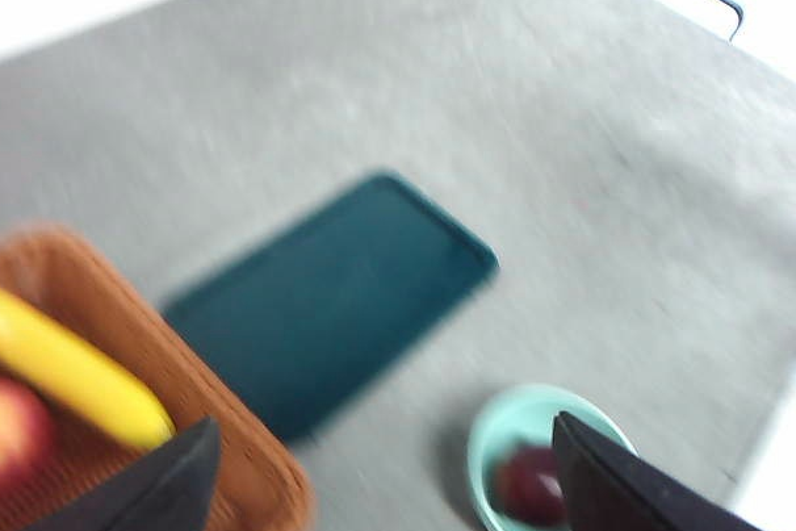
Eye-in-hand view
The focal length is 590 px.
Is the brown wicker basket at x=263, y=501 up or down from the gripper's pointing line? You'd move down.
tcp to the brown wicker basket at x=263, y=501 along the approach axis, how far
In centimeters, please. 19.7cm or so.
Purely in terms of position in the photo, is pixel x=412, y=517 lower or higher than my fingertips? Pixel x=412, y=517 is lower in the photo.
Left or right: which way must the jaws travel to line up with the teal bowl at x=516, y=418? Hmm, right.
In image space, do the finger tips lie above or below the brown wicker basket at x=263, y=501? In the photo, the finger tips are above the brown wicker basket at x=263, y=501.
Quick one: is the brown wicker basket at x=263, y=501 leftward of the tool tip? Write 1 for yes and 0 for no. 1
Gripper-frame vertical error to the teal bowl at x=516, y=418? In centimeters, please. It's 18.8cm down.
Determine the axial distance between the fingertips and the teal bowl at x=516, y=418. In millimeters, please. 297mm in the pointing direction.
